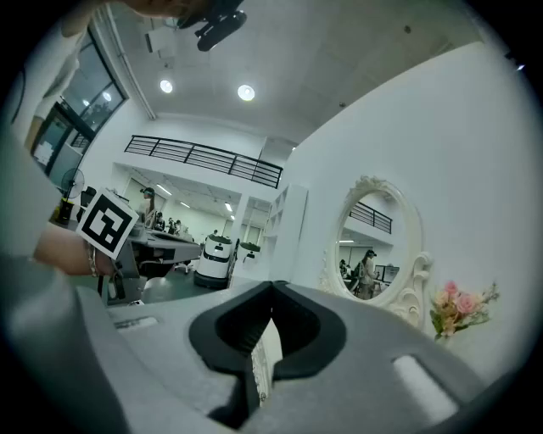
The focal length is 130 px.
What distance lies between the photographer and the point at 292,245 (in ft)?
4.525

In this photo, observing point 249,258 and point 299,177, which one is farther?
point 249,258

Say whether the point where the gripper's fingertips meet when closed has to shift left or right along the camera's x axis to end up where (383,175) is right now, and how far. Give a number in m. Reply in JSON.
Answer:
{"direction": "right", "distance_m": 0.619}

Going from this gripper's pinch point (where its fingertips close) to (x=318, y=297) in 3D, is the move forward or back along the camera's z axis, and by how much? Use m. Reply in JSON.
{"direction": "back", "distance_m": 0.030}

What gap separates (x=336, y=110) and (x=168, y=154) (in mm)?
5884

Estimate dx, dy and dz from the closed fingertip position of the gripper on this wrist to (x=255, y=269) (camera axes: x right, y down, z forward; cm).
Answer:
(-22.5, 69.9, 165.2)

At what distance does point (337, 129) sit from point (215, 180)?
3272 millimetres

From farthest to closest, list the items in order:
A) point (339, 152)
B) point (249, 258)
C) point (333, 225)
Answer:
1. point (249, 258)
2. point (339, 152)
3. point (333, 225)

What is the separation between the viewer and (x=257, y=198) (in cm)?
364.3

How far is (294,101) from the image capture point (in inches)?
131.05

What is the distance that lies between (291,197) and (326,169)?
0.493m

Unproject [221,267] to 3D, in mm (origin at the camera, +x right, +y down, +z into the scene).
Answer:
(-1018, 1028, 2408)

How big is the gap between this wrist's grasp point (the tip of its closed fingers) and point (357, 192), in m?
0.812

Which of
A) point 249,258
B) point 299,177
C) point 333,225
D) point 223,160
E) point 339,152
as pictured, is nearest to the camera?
point 333,225

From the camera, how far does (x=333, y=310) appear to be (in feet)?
0.194

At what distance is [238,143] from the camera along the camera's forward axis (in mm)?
4138

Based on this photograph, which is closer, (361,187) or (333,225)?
(361,187)

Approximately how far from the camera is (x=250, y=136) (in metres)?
4.282

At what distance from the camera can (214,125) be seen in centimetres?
401.3

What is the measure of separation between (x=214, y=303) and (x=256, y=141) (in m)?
5.125

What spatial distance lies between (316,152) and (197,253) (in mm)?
1924

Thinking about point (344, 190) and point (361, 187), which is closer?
point (361, 187)

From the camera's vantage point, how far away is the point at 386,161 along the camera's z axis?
0.538 metres

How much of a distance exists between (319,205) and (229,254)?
7.026 ft

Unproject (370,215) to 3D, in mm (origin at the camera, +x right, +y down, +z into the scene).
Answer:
(553, -8, 615)

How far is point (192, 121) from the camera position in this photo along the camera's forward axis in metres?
3.821

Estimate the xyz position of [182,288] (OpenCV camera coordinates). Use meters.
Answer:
(-1.656, 1.334, 1.912)
